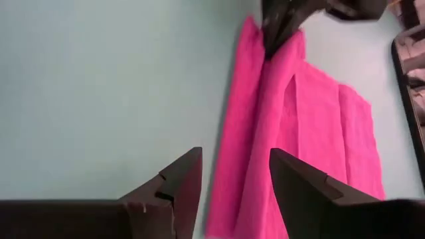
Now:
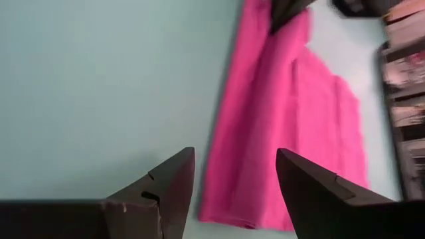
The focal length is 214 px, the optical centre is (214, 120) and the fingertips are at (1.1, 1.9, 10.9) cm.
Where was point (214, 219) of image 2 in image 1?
[218, 235]
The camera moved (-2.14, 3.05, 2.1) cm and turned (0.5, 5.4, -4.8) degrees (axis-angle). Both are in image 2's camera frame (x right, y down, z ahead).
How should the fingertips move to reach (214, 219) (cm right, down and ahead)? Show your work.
Match in image 1: (218, 235)
Lens distortion: small
Without the rotation = (218, 235) rotated by (-0.5, -5.4, 4.8) degrees = (188, 237)
Disparity in x = 188 - 214 = -26 px
Pixels from centre = 188 - 214 = -26 px
Depth = (focal length · move right - pixels from centre · move ahead) / disparity = (214 · (-2.14) - (-26) · 2.1) / (-26) = (-457.96 - (-54.6)) / (-26) = -403.36 / (-26) = 15.5 cm
Right of the camera = (x - centre x) · depth / focal length = (214 - 214) · 15.5 / 214 = 0.0 cm
Down from the camera = (y - centre y) · depth / focal length = (219 - 120) · 15.5 / 214 = 7.2 cm
Offset = (right, down, depth) - fingertips = (0.0, 7.2, 15.5) - (1.1, 1.9, 10.9) = (-1.1, 5.3, 4.6) cm
Between the fingers? no
